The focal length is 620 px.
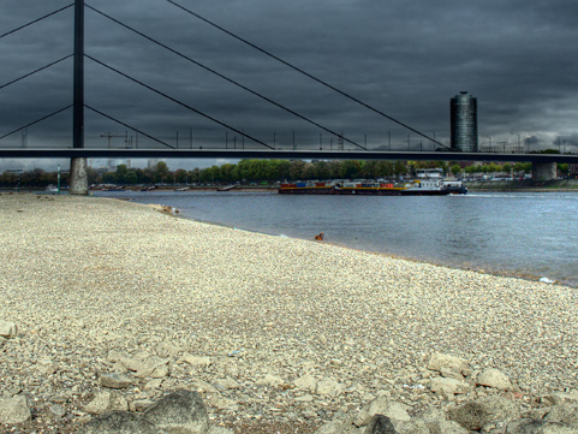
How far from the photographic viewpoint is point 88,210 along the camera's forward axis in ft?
91.3

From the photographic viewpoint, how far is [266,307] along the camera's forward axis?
7076 millimetres

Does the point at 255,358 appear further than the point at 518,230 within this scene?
No

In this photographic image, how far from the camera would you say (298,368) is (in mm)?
4999

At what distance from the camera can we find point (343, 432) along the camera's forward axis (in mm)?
3745

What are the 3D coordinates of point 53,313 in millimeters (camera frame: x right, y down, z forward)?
(-2430, 986, 6292)

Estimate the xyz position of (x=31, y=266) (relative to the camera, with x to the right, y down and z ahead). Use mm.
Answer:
(-4010, 768, 9423)

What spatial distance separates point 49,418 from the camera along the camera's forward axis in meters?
3.88

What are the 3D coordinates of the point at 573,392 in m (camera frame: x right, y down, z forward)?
(2.00, 1.23, 4.75)

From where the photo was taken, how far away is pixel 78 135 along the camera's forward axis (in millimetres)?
45614

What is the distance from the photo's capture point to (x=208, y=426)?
371cm

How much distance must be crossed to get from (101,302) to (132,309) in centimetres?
53

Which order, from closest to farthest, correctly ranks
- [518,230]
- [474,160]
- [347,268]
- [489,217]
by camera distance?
1. [347,268]
2. [518,230]
3. [489,217]
4. [474,160]

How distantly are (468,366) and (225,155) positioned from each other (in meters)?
47.5

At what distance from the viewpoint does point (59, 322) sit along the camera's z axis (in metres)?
5.90

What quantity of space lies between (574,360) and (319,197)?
7110 cm

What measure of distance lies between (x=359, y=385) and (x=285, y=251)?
7750mm

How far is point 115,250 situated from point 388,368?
7.96m

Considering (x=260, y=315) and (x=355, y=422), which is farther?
(x=260, y=315)

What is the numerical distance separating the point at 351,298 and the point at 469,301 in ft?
4.60

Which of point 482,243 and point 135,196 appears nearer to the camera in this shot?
point 482,243

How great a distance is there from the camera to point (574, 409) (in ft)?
13.3

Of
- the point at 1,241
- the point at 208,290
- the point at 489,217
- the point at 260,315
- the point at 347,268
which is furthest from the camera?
the point at 489,217
